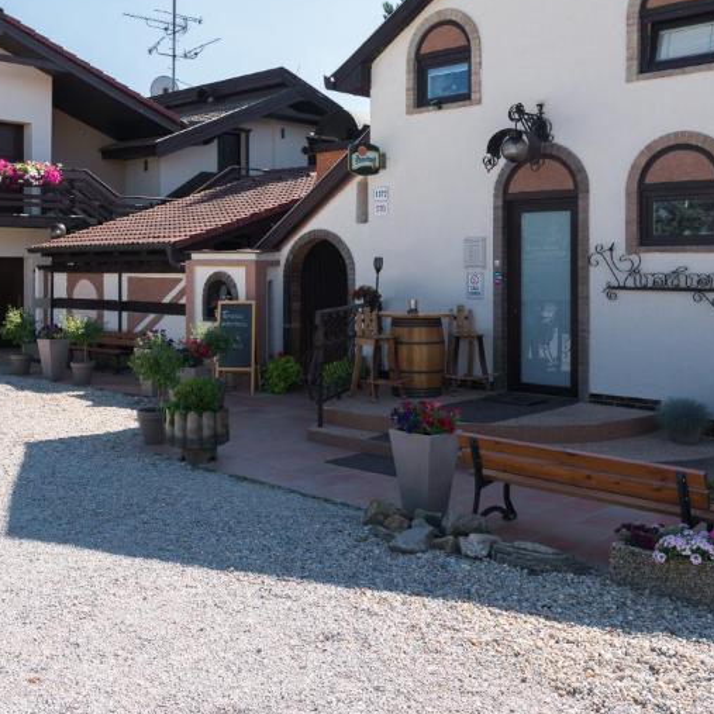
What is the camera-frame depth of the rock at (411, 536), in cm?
631.6
